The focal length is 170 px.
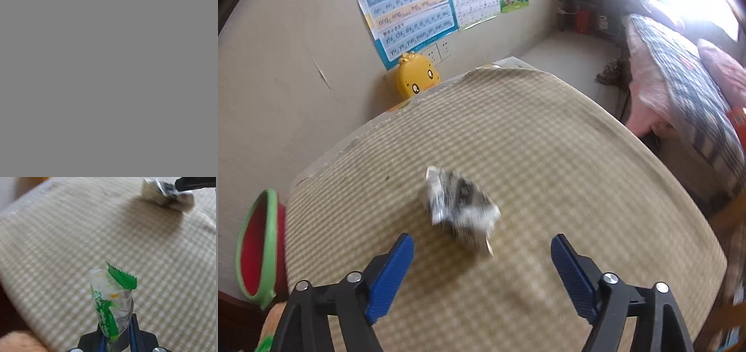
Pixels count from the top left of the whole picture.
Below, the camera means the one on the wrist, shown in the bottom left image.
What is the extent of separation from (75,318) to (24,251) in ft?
0.445

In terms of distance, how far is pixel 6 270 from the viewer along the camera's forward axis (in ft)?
0.761

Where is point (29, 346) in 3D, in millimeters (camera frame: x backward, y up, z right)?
(-170, -93, -93)

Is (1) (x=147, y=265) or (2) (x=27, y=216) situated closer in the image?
(1) (x=147, y=265)

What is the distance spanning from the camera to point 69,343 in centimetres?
17.8

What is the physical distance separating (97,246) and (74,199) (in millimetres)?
124

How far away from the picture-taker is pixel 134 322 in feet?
0.338

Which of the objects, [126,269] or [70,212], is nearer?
[126,269]

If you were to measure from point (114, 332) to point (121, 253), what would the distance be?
15.4 cm

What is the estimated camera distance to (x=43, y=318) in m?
0.194

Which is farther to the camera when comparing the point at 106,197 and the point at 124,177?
the point at 124,177

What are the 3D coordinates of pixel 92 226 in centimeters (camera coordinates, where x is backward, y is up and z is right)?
(-26.6, 6.0, -2.4)

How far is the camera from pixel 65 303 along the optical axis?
204 mm

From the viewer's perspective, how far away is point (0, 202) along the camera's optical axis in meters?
0.526

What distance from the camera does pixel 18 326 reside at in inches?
8.47

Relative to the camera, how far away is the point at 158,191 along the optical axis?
0.262m

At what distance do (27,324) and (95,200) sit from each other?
23.2cm
